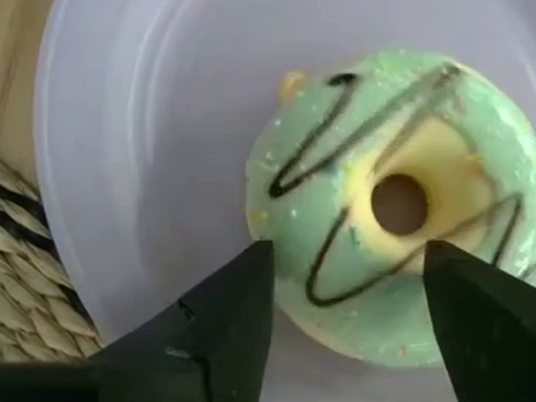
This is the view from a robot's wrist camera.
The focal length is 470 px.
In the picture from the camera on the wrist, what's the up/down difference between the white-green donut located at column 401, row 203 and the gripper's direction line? 6 mm up in the tool frame.
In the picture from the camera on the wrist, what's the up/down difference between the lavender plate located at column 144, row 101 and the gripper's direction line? 32 mm up in the tool frame.
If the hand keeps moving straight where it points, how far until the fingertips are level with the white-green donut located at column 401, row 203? 23 mm in the pointing direction.
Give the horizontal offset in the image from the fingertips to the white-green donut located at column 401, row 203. Probably 13 mm to the right.
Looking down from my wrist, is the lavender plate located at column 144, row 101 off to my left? Yep.
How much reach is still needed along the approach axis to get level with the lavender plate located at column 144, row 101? The lavender plate located at column 144, row 101 is 35 mm ahead.
